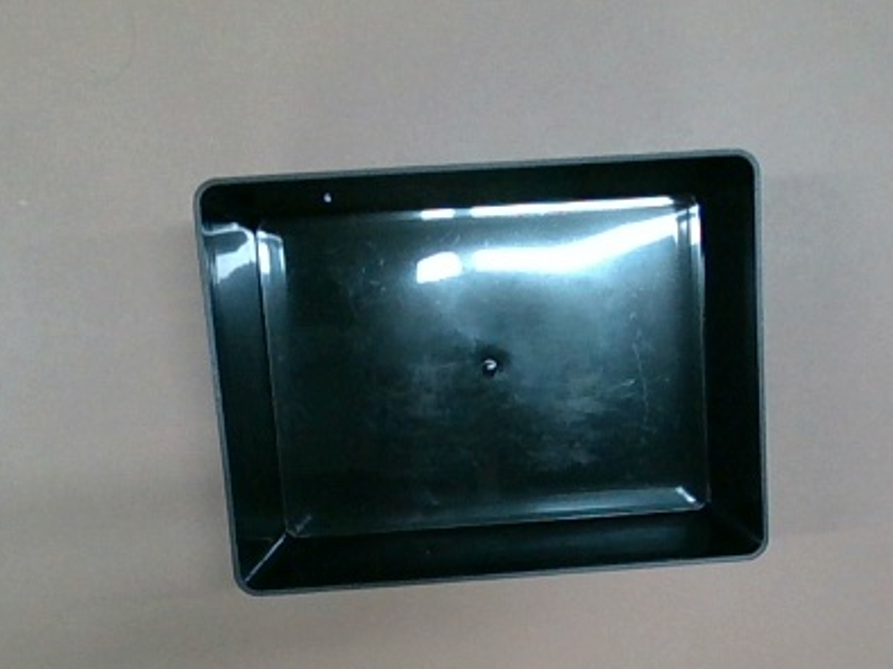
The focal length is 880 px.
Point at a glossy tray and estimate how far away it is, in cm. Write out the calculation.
Pixel: (490, 366)
Opposite edges: (217, 387), (758, 354)
Size in pixels = √((758 − 217)² + (387 − 354)²) = 542 px
True size ≈ 33.7 cm
Depth = focal length × true size ÷ size in pixels = 880 × 33.7 ÷ 542 = 54.7 cm
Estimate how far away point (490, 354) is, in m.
0.604
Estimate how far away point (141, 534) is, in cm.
61.6
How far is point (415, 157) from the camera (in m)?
0.583
